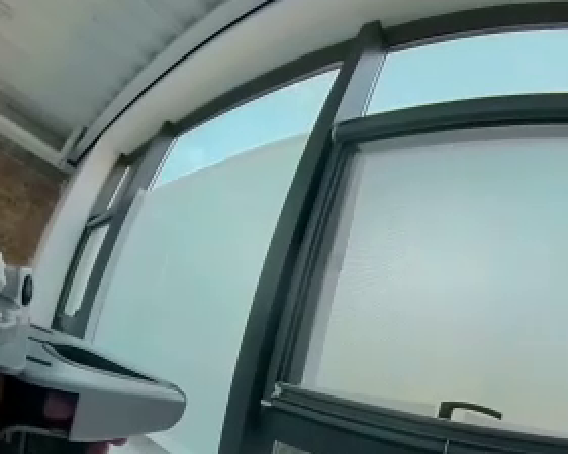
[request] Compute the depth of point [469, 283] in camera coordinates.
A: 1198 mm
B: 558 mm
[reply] B
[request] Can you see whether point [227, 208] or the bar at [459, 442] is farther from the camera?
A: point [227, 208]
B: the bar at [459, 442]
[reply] A
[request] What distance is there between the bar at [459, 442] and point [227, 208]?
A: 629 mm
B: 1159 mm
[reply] B
